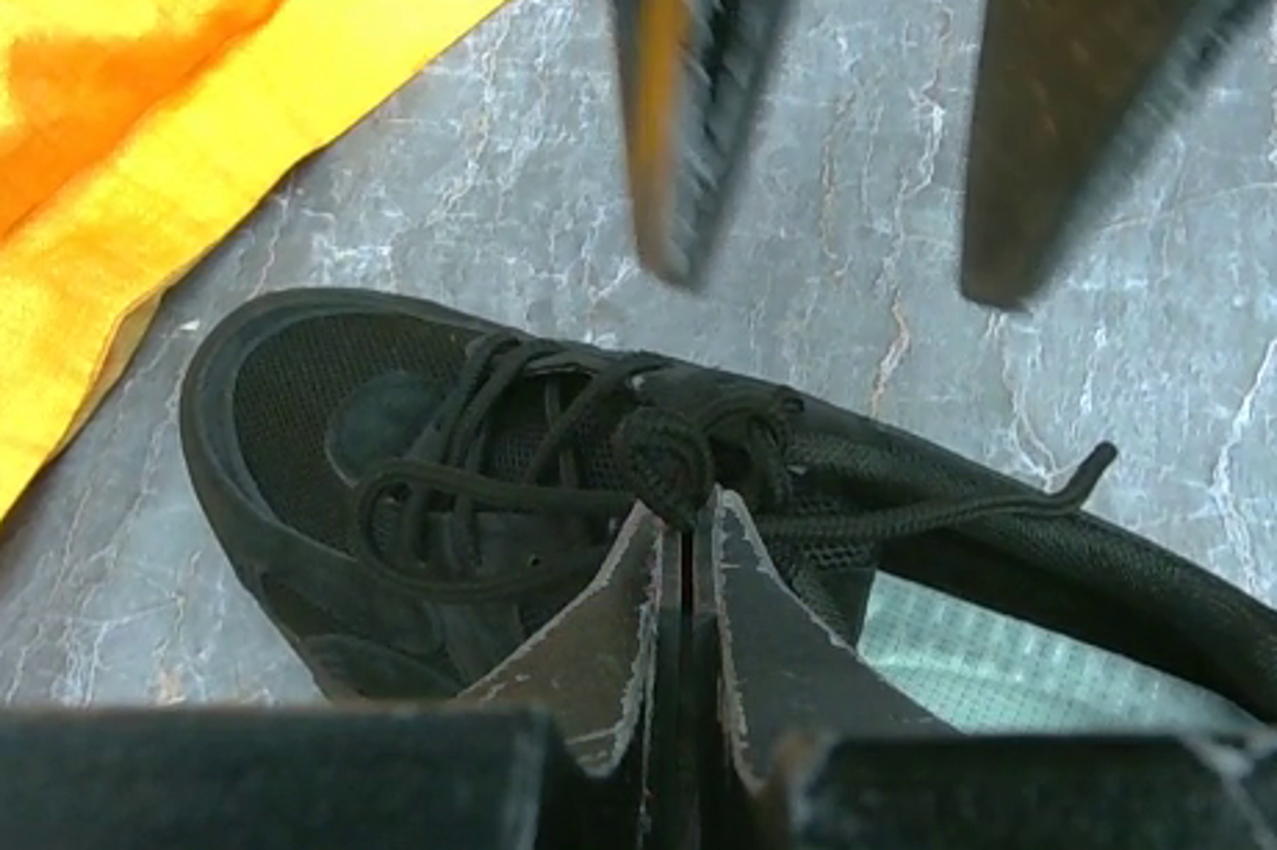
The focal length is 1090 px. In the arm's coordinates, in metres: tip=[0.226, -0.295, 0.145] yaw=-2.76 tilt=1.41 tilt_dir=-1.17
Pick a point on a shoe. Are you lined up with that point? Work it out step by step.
Shoe: pixel (416, 469)
Going straight down, the gripper lands at: (764, 735)
Offset right in the image: about -0.062 m
Offset up in the image: about 0.036 m
Image right, in the arm's axes = (cos(yaw), sin(yaw)) = (cos(-2.76), sin(-2.76)) = (-0.928, -0.372)
Image up, in the arm's axes = (-sin(yaw), cos(yaw)) = (0.372, -0.928)
Move = offset right * image right + offset up * image up = -0.062 * (-0.928, -0.372) + 0.036 * (0.372, -0.928) = (0.071, -0.010) m
Goal = tip + move = (0.226, -0.295) + (0.071, -0.010) = (0.297, -0.305) m
Distance to move = sqrt(0.071^2 + (-0.010)^2) = 0.072 m
Lined up (within 0.02 m)? 0.072 >= 0.02, so no
